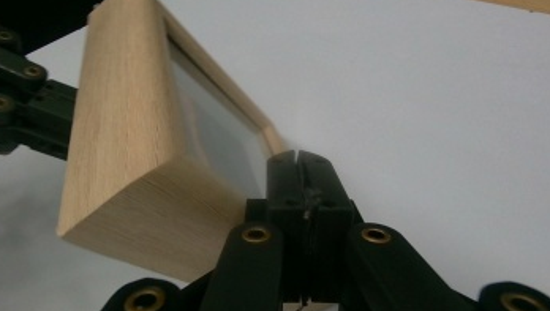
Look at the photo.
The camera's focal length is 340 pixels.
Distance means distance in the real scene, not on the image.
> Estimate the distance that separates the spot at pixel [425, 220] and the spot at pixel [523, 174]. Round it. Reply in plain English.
Just about 6 centimetres.
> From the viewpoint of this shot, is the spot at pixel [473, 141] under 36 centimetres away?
Yep.
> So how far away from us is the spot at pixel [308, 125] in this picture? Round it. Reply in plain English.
Estimated at 24 centimetres.
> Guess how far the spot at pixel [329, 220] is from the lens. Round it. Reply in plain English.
The depth is 8 centimetres.
